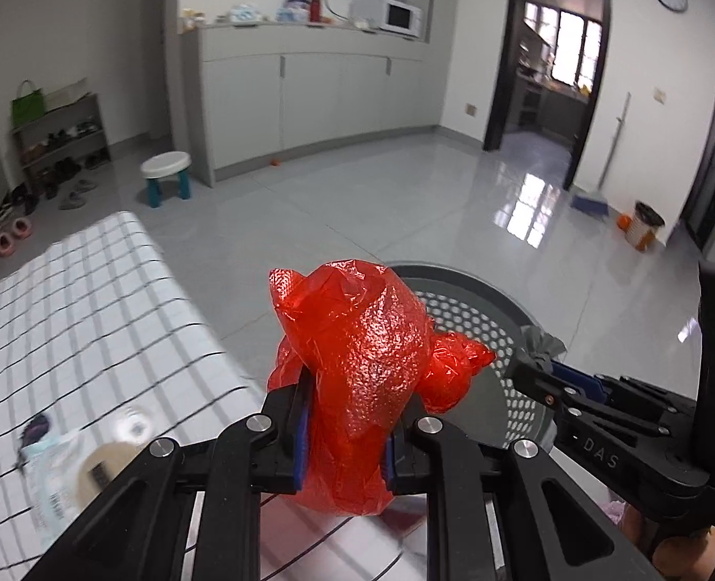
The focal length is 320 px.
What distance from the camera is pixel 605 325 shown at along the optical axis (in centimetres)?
96.9

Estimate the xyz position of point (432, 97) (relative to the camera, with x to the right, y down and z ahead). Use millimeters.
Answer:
(642, -1587, 2240)

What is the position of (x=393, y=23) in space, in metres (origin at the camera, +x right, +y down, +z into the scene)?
(0.257, -1.743, 1.531)

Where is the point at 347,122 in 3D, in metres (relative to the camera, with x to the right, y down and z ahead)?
(-0.053, -1.067, 1.829)

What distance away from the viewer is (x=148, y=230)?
115.4 centimetres

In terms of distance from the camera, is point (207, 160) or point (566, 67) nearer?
point (207, 160)

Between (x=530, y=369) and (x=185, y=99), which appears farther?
(x=185, y=99)

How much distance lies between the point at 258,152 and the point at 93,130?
5.053 feet

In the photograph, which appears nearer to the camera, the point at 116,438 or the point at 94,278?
the point at 116,438

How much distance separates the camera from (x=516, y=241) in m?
1.322

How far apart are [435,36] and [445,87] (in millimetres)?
526

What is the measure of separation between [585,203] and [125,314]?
237.2cm

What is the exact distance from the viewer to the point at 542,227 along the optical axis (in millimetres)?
1467

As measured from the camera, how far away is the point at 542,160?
2517mm

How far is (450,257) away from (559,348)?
3.279ft

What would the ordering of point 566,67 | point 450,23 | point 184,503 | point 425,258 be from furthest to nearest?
point 566,67 > point 450,23 > point 425,258 > point 184,503

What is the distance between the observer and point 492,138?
2.277m

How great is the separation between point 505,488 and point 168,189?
181.0cm

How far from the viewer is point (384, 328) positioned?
0.308 feet

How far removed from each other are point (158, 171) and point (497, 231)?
1.583 m

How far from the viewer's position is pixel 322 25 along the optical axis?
49.34 inches

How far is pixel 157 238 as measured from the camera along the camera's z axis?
1.121 m

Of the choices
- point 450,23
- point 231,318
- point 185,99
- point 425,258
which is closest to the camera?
point 231,318
